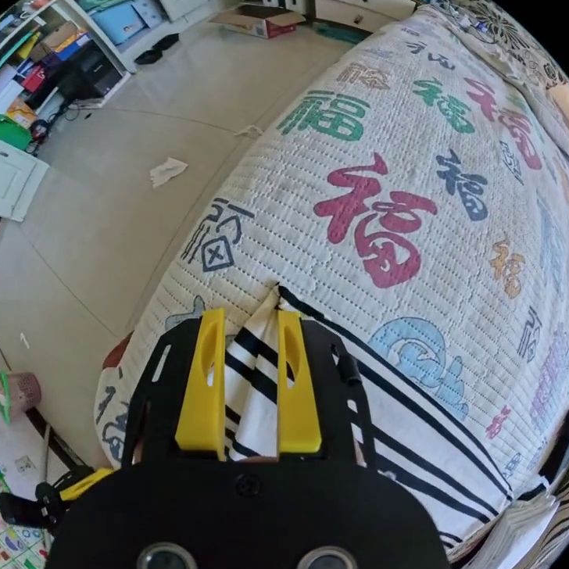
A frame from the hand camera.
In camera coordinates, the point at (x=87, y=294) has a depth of 64.3 cm.
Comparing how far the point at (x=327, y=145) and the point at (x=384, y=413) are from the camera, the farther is the point at (x=327, y=145).
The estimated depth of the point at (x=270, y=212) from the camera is 18.7 cm.
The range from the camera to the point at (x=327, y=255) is 18.4 cm.
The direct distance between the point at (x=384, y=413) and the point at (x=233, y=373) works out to 14.3 cm.
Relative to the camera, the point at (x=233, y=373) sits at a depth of 16.3 cm.
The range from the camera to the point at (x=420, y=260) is 18.7 cm.
